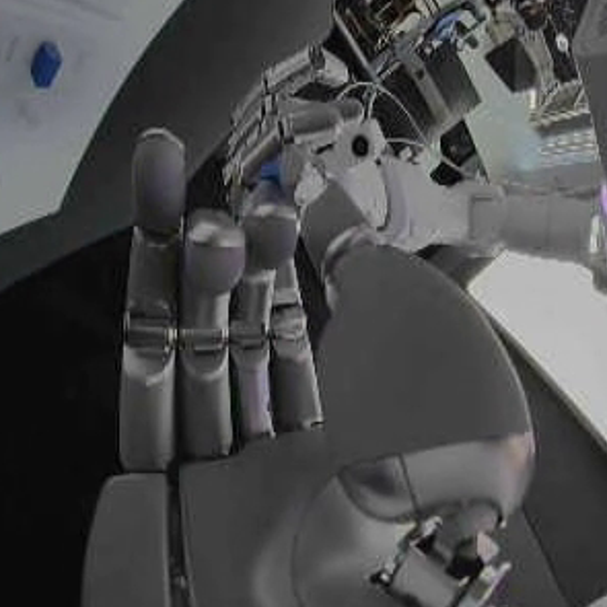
Q1. does point [424, 87] sit further than 200 centimetres away from the lens
A1. No.

Q2. At what distance from the camera does point [352, 17] appear? Round it.
A2. Around 98 centimetres.

Q3. So how much further back is point [544, 433] than point [443, 89], then? Round it.
A3. Around 46 centimetres.

Q4. Is it the case that point [426, 85] lies farther from the camera than point [110, 134]?
A4. Yes.

Q5. At what distance from the camera does point [87, 175] appear? Round it.
A5. Around 30 centimetres.

Q6. dist point [426, 85] to point [110, 134]? Round it.
A6. Around 116 centimetres.

